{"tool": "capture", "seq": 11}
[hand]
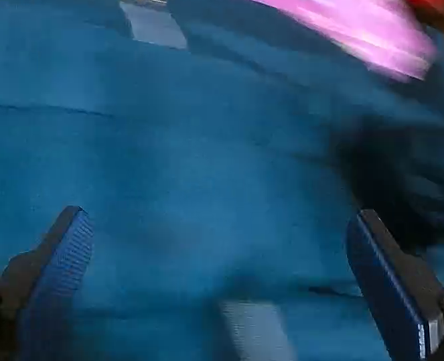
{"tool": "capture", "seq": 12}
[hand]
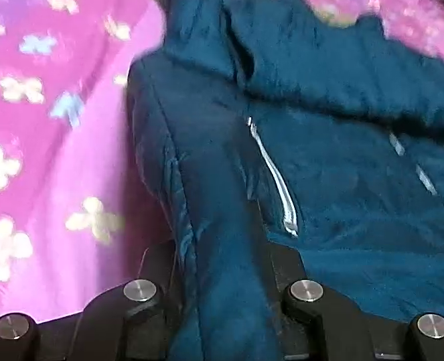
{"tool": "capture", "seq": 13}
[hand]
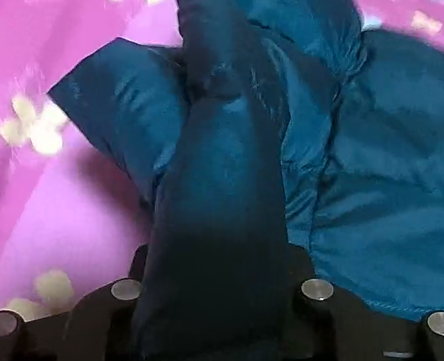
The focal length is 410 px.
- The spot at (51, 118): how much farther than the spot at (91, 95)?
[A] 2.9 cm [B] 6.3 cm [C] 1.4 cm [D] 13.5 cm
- B
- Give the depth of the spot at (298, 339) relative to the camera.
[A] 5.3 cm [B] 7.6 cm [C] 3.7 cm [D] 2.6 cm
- B
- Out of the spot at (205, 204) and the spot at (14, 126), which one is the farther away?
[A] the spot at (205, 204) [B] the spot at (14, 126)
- B
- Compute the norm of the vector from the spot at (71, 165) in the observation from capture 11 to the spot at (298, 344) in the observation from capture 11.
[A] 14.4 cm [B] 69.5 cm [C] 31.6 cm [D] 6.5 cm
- A
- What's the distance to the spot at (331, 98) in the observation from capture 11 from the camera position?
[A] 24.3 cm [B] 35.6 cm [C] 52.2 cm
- B
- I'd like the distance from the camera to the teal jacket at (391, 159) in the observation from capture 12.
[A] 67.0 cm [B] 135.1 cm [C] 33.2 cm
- C
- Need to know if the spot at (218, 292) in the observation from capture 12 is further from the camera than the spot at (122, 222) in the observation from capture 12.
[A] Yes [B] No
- B
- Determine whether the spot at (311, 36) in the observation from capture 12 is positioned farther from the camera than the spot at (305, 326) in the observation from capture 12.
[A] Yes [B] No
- A
